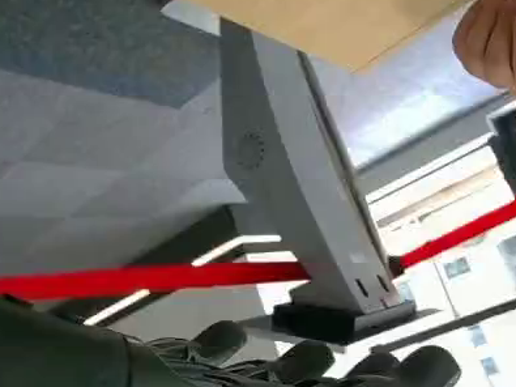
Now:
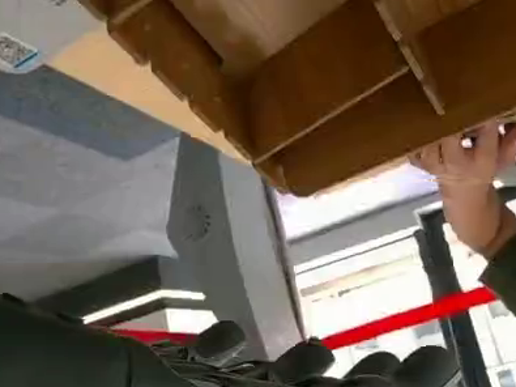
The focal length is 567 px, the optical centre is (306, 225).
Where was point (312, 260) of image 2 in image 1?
[384, 186]
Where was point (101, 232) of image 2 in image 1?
[170, 187]
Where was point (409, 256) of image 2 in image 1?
[487, 169]
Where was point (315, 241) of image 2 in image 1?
[384, 166]
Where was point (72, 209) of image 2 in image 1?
[138, 168]
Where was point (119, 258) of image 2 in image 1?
[193, 211]
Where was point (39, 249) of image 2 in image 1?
[117, 213]
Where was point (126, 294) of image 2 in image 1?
[208, 245]
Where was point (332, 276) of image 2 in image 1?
[409, 201]
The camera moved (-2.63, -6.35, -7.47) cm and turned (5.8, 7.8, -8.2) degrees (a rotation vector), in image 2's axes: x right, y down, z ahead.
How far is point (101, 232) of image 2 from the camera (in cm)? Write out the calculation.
In image 1: (170, 187)
Lens distortion: small
Without the rotation = (170, 187) rotated by (-5.8, -7.8, 8.2) degrees = (89, 219)
Disparity in y = 219 - 232 = -13 px
Pixels from centre = 219 - 225 = -6 px
Depth = (focal length × move down - pixels from centre × move ahead) / disparity = (567 × (-6.35) - (-6) × (-7.47)) / (-13) = (-3600.45 - 44.82) / (-13) = -3645.27 / (-13) = 280.4 cm
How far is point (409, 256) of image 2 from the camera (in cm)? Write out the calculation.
In image 1: (487, 169)
Lens distortion: small
Without the rotation = (487, 169) rotated by (-5.8, -7.8, 8.2) degrees = (407, 247)
Disparity in y = 247 - 256 = -9 px, too small to triangulate
Depth ≈ 379.7 cm
